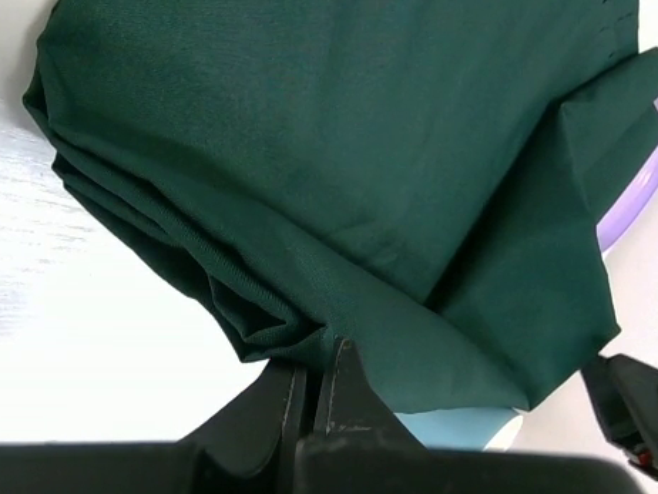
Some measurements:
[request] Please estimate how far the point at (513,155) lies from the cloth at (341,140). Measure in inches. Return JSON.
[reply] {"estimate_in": 6.9}
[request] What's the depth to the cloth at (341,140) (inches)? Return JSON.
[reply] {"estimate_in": 10.0}
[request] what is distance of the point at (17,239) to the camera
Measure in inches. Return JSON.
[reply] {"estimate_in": 7.0}
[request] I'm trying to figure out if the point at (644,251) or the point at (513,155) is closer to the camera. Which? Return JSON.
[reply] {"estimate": "point at (513,155)"}
